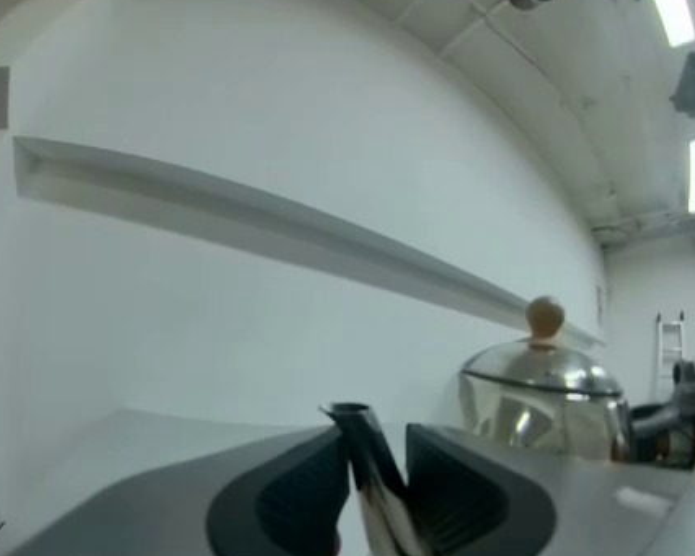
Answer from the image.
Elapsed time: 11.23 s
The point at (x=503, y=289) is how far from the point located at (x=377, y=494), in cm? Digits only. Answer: 134.8
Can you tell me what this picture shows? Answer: A gripper with dark fingers is closed around a shiny metal tube-like piece, with a silver pot topped by a wooden knob nearby in a white-walled room.
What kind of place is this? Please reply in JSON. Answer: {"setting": "indoor room with white walls, a long recessed ledge and bright ceiling lights"}
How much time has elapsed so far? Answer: The elapsed time is 11.23 s.
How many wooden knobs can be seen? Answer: There is one wooden knob.
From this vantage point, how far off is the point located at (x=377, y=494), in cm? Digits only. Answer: 7.6
